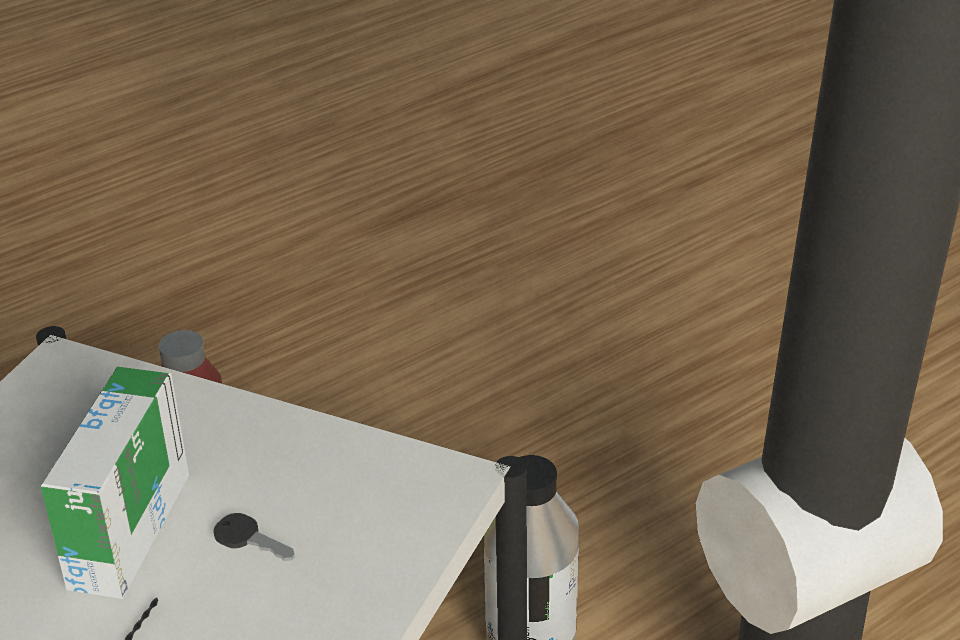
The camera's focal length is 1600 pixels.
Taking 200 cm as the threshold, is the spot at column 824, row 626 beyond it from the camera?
No
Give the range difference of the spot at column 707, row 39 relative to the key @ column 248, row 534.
88.0 cm
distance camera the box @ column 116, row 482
73.9 cm
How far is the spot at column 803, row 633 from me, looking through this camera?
84.7 cm
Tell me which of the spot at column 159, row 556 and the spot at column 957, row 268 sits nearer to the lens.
The spot at column 159, row 556
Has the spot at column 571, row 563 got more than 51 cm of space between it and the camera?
Yes
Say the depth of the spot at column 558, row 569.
94.7 cm
